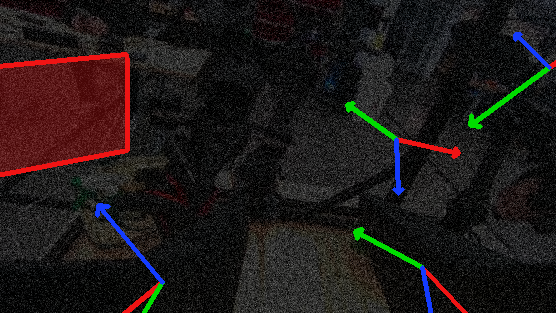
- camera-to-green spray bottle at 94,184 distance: 0.50 meters
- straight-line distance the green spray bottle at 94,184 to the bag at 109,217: 0.07 meters
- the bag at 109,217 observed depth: 0.51 meters
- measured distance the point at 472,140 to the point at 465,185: 1.88 meters
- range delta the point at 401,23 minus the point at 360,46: 1.90 meters
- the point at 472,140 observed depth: 4.56 meters
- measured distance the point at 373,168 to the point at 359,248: 2.49 meters
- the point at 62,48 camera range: 1.69 meters
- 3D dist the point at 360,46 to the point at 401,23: 2.65 meters
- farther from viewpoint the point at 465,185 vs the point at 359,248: the point at 465,185
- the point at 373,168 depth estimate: 3.00 meters
